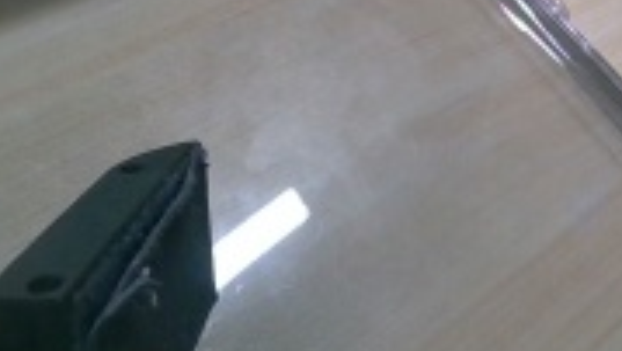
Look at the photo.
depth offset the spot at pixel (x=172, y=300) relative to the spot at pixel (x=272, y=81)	-85 mm.
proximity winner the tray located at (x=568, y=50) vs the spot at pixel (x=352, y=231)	The spot at pixel (x=352, y=231).
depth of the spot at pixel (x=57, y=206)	143 mm.
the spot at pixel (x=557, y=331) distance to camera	152 mm.
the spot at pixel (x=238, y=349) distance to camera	138 mm.
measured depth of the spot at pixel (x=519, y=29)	189 mm.
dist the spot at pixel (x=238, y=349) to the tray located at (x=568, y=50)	114 mm.
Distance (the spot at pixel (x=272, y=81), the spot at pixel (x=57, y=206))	51 mm.
